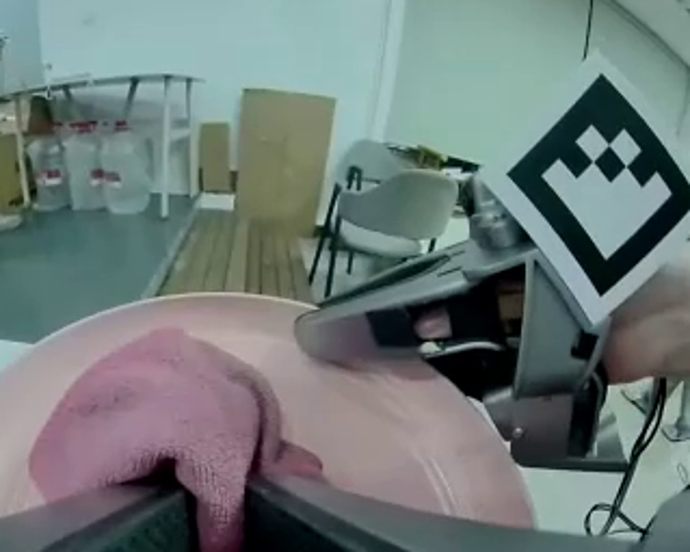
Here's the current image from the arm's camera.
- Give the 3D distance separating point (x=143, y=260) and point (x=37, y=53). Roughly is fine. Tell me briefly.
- Estimated: 2.2 metres.
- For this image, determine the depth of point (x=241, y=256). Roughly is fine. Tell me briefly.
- It's about 1.6 metres away.
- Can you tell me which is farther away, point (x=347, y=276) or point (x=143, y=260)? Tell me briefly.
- Point (x=347, y=276) is more distant.
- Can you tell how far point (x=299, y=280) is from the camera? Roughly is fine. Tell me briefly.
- I'd estimate 1.7 metres.
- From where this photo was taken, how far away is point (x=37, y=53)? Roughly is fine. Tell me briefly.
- About 1.6 metres from the camera.
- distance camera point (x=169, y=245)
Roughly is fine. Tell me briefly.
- About 1.3 metres from the camera.
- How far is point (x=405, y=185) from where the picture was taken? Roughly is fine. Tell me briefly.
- I'd estimate 1.3 metres.
